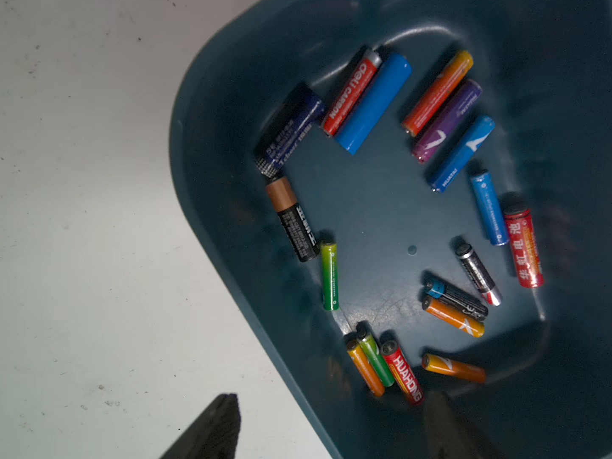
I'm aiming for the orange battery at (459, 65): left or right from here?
right

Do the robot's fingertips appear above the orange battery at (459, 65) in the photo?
no

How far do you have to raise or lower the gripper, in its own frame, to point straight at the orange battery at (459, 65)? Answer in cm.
up: 9.9

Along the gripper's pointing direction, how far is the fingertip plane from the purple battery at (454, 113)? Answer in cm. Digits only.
9.9

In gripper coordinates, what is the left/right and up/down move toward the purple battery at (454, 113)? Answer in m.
right: 0.061, up: 0.078

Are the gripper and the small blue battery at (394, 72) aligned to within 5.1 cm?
no

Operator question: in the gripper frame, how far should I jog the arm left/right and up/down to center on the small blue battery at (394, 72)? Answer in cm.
right: 2.9, up: 9.6

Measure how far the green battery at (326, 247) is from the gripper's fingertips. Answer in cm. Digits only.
9.2

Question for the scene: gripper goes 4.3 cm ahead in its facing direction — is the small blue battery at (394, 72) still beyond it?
yes

